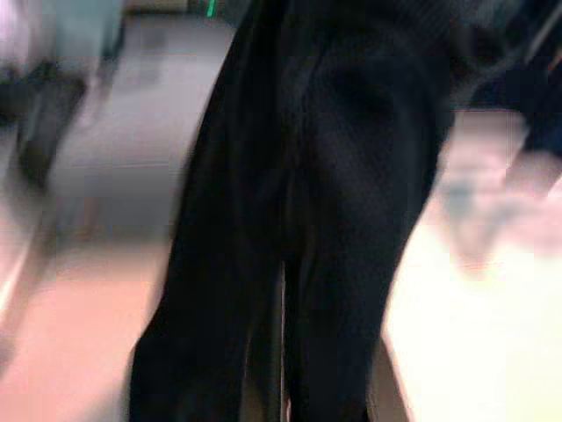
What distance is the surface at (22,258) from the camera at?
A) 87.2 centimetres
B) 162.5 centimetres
A)
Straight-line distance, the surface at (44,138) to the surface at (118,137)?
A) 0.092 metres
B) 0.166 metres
B)
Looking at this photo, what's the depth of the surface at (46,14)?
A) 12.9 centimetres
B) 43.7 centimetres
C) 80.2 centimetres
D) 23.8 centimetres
C)
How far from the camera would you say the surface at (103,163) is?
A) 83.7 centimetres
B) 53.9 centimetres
A)
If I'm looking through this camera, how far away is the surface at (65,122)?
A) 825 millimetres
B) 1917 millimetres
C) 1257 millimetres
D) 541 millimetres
A)
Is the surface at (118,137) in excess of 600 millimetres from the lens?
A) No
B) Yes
B)
